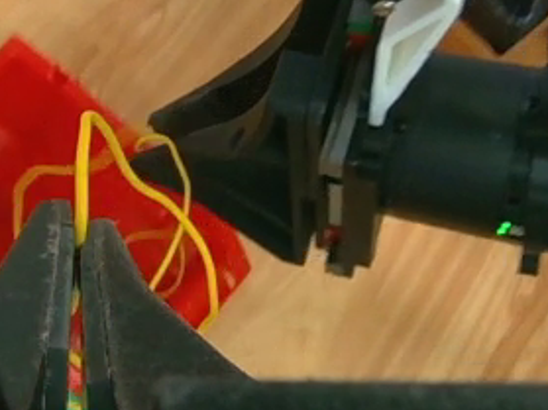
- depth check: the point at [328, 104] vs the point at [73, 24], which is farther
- The point at [73, 24].
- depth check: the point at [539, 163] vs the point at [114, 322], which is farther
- The point at [539, 163].
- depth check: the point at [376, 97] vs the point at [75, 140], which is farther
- The point at [75, 140].
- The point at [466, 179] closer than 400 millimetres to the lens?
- Yes.
